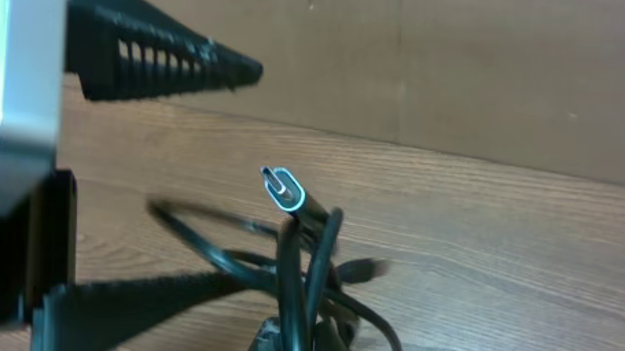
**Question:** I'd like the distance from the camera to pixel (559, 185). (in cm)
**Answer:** The depth is 56.9 cm.

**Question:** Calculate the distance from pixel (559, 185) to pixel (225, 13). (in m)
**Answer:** Straight line: 0.472 m.

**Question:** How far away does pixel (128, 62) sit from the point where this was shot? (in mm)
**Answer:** It's about 184 mm away.

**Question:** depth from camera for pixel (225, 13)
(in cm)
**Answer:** I'd estimate 54.2 cm.

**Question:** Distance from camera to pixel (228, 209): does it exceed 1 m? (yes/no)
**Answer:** No.

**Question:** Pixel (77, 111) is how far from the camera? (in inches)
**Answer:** Maybe 31.3 in.

